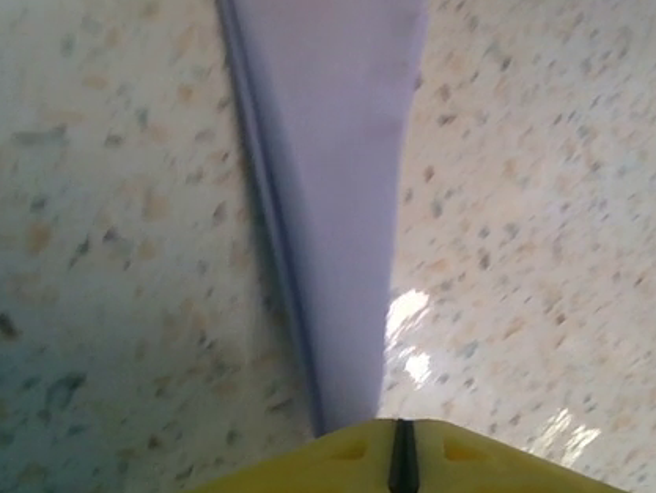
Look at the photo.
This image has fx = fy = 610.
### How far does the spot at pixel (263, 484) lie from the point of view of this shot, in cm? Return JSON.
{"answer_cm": 7.2}

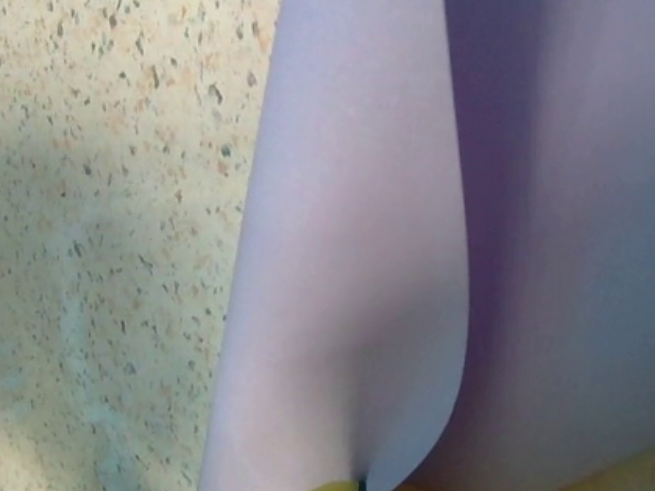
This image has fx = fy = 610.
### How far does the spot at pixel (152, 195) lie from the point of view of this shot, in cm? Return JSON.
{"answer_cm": 14.2}

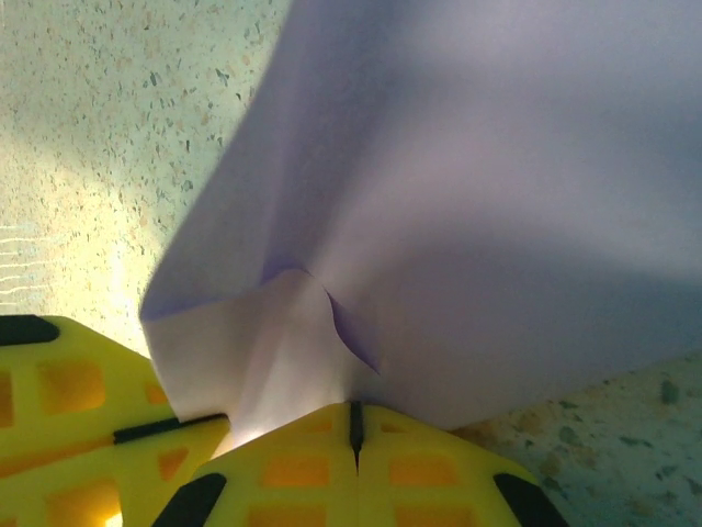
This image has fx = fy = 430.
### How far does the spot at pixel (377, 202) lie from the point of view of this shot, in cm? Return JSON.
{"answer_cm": 8.3}

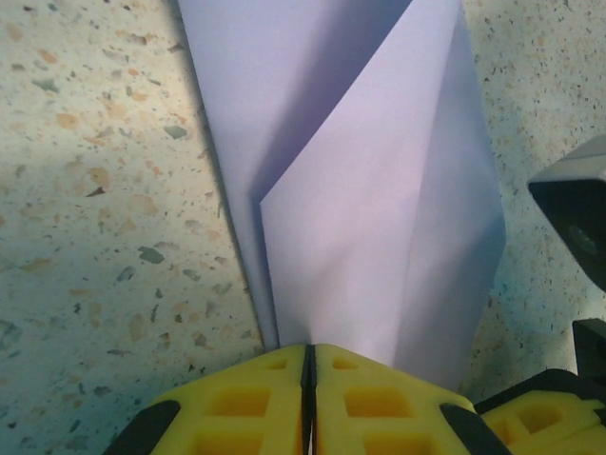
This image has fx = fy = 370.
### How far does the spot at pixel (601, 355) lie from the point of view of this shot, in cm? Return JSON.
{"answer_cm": 11.9}

